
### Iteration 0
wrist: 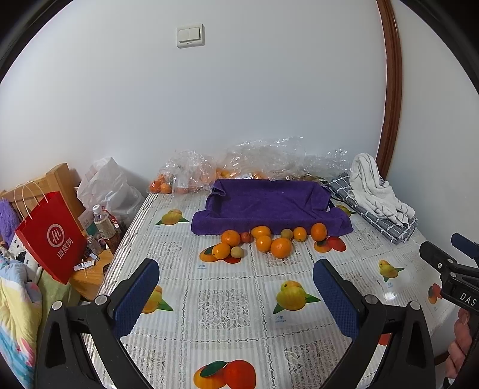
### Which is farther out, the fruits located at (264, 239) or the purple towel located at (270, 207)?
purple towel


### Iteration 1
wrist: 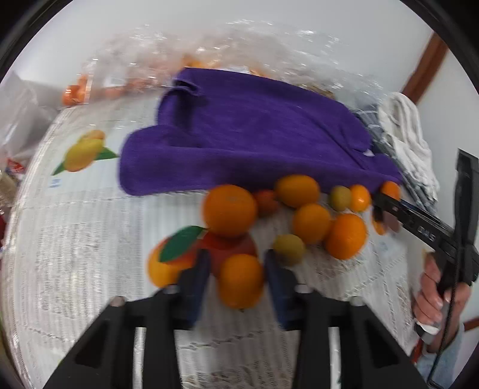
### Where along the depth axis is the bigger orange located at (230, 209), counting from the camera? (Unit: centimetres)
12


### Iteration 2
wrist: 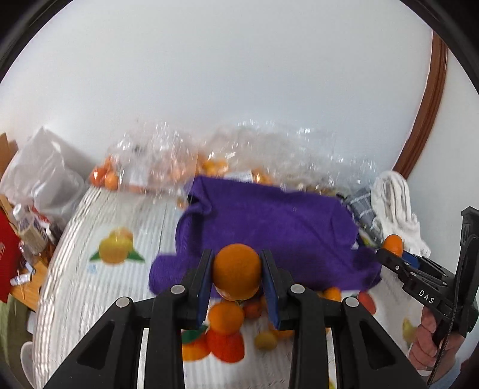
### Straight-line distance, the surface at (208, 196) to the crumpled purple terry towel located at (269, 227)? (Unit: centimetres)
12

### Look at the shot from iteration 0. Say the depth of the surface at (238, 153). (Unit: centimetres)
61

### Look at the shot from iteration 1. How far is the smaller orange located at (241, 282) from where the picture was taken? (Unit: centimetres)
10


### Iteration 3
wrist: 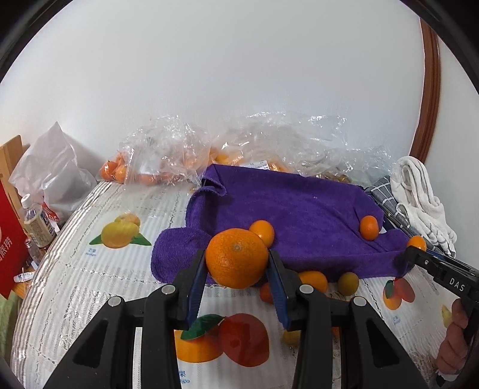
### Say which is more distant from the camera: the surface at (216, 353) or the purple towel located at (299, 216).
purple towel located at (299, 216)

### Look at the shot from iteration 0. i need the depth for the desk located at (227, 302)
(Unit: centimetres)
27

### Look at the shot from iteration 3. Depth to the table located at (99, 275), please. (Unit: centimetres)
15

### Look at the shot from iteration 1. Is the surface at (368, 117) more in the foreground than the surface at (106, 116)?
No.

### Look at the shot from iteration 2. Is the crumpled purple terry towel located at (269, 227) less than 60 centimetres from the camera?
Yes.

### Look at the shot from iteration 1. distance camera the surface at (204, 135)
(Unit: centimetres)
19

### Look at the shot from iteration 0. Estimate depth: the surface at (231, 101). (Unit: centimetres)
54

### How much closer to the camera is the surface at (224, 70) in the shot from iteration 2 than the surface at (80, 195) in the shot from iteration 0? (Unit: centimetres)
14

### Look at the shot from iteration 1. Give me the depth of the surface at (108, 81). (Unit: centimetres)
17

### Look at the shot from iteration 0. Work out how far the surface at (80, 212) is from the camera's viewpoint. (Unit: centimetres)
57

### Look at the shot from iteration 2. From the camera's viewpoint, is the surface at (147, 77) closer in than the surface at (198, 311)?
No.

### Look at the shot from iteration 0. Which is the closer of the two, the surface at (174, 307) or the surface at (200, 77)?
surface at (174, 307)

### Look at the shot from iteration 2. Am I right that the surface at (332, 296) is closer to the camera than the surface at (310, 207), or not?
Yes.

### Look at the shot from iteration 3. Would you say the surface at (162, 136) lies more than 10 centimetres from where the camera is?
Yes.

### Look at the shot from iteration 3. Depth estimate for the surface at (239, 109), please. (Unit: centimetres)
37

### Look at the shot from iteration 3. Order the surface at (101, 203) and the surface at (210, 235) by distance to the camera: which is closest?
surface at (210, 235)

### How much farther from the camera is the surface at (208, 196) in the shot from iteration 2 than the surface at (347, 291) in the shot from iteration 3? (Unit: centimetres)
17

